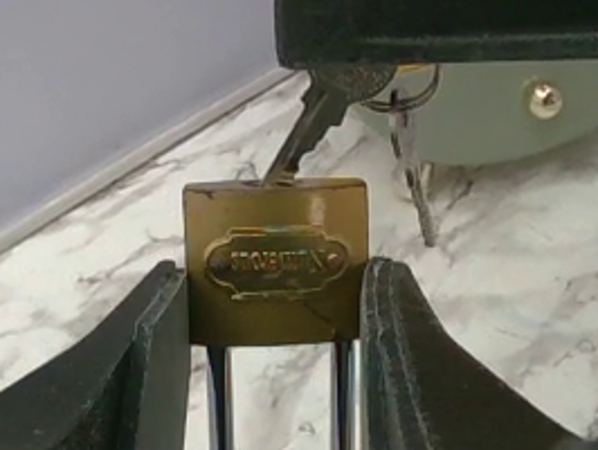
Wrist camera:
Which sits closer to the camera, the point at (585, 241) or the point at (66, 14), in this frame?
The point at (585, 241), by the look of it.
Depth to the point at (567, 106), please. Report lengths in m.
0.504 m or so.
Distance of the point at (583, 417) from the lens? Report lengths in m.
It's roughly 0.383 m from the lens.
